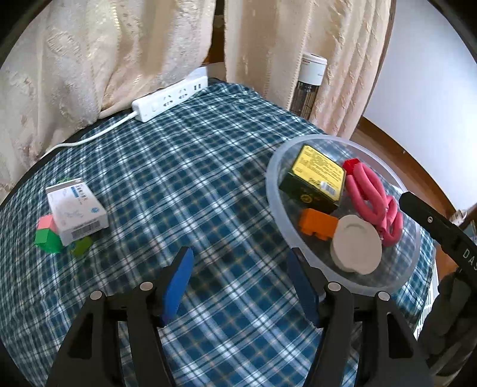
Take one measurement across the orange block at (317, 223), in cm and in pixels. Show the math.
Real span ≈ 2.3 cm
Endpoints: (313, 235), (322, 211)
Apparent span = sqrt((322 - 313)^2 + (235 - 211)^2) = 26 px
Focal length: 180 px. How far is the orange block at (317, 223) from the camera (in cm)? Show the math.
Depth = focal length * real span / apparent span = 180 * 2.3 / 26 = 15.9 cm
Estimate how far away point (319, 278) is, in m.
0.078
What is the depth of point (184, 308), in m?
0.134
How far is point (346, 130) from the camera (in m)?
1.147
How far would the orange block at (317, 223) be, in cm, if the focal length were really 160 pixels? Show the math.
Depth = focal length * real span / apparent span = 160 * 2.3 / 26 = 14.2 cm
